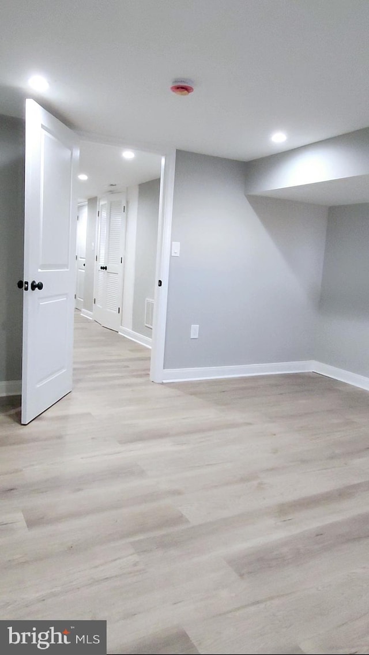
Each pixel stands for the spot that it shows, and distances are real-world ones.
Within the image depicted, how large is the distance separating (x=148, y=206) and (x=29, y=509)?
14.8 feet

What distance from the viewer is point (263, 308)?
184 inches

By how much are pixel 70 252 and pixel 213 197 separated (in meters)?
1.57

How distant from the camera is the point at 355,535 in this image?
6.49ft

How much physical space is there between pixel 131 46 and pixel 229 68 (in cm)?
51

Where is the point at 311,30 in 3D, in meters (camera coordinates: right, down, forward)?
(0.53, -1.24, 1.84)

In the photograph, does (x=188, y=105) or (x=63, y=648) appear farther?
(x=188, y=105)

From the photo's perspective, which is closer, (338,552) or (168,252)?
(338,552)

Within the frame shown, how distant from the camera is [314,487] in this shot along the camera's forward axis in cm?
239

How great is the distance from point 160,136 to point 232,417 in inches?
92.0

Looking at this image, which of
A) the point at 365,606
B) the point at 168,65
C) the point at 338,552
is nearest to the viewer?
the point at 365,606

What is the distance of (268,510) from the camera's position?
213 centimetres

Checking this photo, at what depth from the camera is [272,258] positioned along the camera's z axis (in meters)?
4.63

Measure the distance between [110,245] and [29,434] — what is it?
184 inches

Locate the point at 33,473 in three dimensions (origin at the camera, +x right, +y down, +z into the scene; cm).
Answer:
(-79, 77, 231)

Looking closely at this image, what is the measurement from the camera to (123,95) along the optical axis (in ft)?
8.90

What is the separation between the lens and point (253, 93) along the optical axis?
254 cm

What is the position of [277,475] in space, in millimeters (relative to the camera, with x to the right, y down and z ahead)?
(524, 841, 2488)

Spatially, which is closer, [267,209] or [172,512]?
[172,512]

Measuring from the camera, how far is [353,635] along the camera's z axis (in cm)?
142

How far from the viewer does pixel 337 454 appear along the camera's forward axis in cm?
285

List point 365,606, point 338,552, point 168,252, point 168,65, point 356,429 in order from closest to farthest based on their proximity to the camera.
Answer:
point 365,606, point 338,552, point 168,65, point 356,429, point 168,252

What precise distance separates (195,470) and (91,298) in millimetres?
5997
